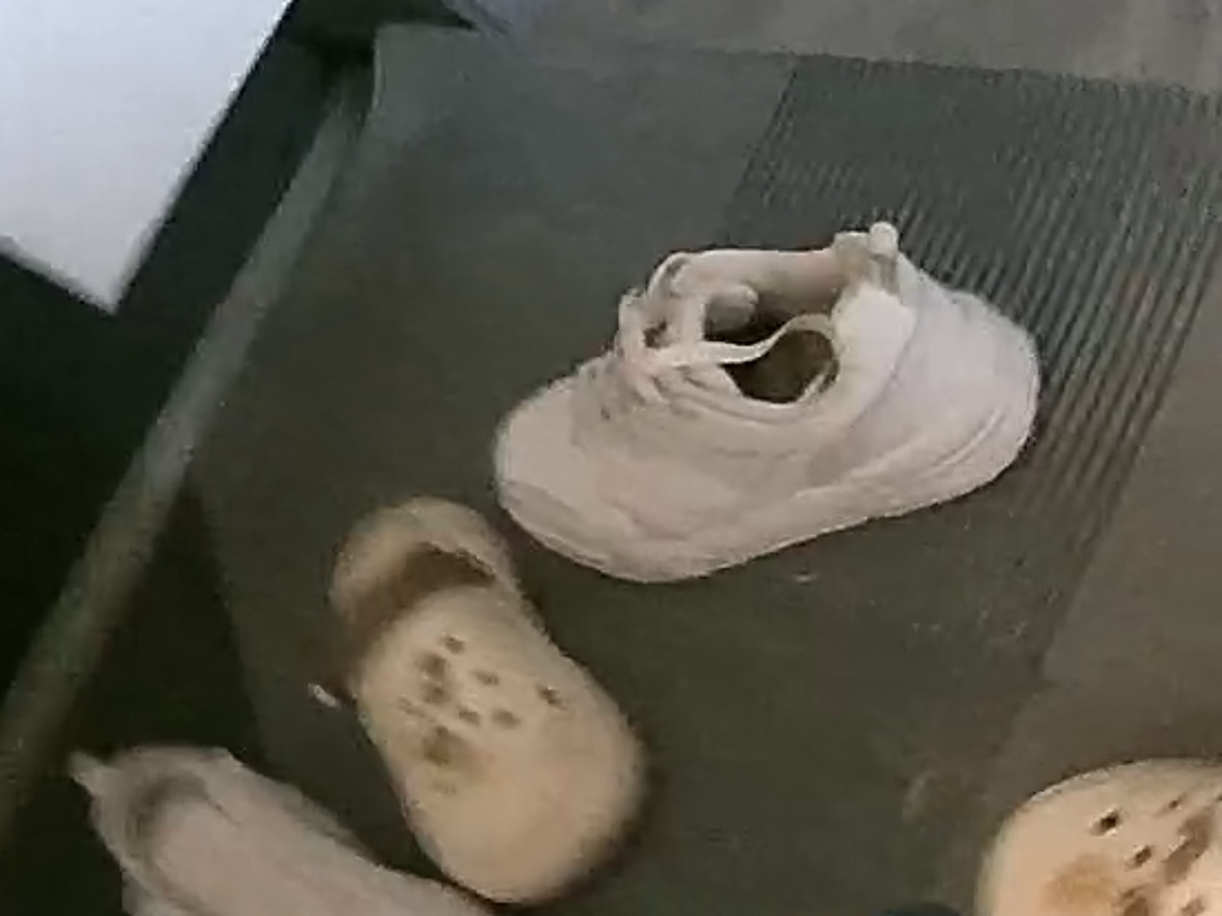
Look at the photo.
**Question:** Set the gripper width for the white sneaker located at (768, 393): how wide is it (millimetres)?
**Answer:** 124 mm

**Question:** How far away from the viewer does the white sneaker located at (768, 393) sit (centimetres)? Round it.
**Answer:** 66 cm

